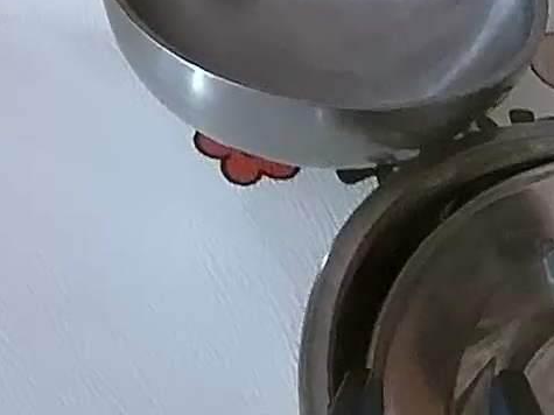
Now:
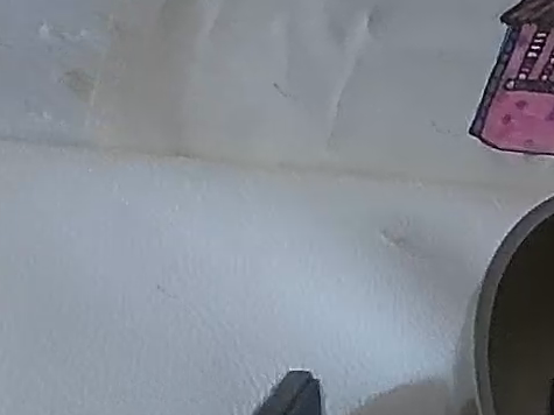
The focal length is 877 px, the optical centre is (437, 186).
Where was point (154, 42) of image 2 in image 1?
out of view
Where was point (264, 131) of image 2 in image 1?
out of view
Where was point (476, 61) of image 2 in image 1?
out of view
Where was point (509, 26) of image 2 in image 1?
out of view
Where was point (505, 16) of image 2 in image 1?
out of view
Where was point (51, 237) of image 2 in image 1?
out of view
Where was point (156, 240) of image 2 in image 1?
out of view
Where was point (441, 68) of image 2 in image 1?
out of view
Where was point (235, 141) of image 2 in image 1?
out of view
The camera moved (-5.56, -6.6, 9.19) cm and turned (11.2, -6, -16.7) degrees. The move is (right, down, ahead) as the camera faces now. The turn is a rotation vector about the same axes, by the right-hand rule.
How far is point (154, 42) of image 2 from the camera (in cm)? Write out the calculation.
Match in image 1: out of view, so can't triangulate
Depth ≈ 19.1 cm
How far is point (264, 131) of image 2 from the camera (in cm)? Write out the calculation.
Match in image 1: out of view, so can't triangulate
Depth ≈ 21.7 cm
